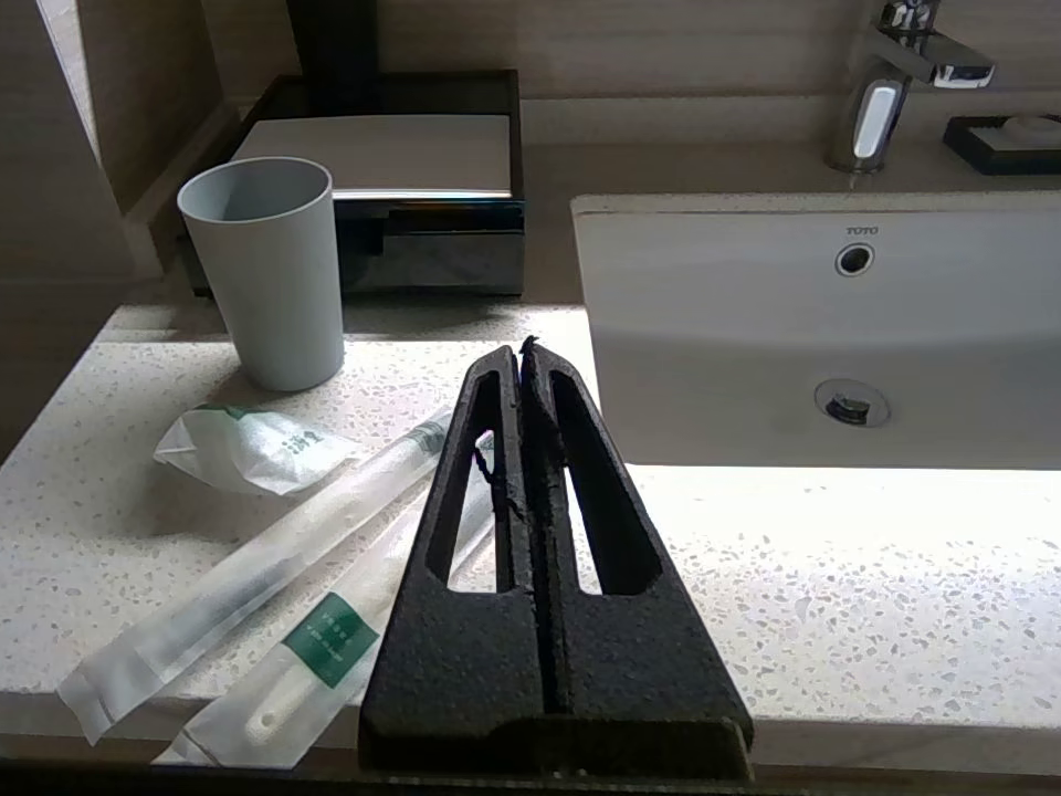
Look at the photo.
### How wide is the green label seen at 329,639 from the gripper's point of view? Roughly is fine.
About 0.03 metres

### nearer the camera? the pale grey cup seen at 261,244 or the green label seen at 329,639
The green label

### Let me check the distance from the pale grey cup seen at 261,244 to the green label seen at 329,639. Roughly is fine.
About 0.18 metres

